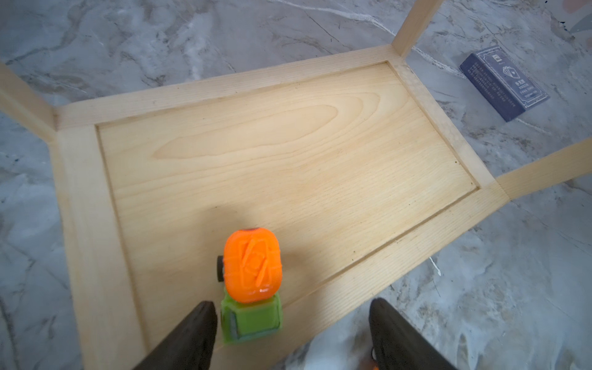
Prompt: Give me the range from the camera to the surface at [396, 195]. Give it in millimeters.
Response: Approximately 161 millimeters.

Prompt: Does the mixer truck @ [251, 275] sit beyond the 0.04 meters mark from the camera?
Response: Yes.

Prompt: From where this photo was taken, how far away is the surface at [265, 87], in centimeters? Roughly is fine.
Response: Approximately 18 centimeters.

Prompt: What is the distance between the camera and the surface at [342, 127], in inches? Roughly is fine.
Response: Approximately 7 inches.

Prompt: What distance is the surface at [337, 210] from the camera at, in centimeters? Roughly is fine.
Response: Approximately 15 centimeters.

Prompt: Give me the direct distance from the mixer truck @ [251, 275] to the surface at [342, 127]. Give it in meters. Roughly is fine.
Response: Approximately 0.14 meters.

